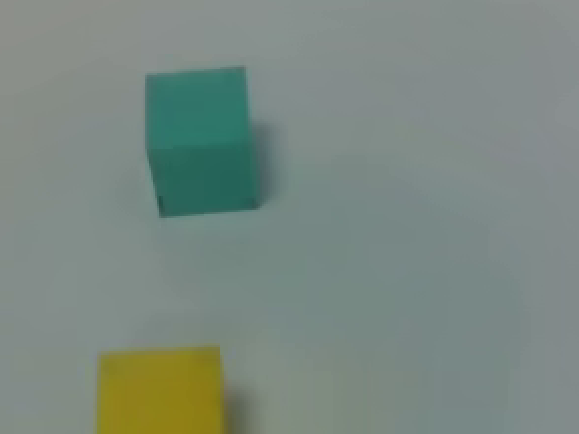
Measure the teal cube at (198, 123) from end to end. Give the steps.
Physical size ≈ 5.4 cm
Edge pixels: (194, 71), (206, 213)
Apparent size = sqrt((206 - 194)^2 + (213 - 71)^2) = 143 px
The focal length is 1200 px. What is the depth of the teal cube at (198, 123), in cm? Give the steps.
Depth = focal length * physical size / apparent size = 1200 * 5.4 / 143 = 45.3 cm
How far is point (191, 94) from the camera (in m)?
0.445
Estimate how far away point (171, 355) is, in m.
0.378
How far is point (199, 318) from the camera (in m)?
0.440
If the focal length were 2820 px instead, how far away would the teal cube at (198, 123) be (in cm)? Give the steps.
Depth = focal length * physical size / apparent size = 2820 * 5.4 / 143 = 106.5 cm
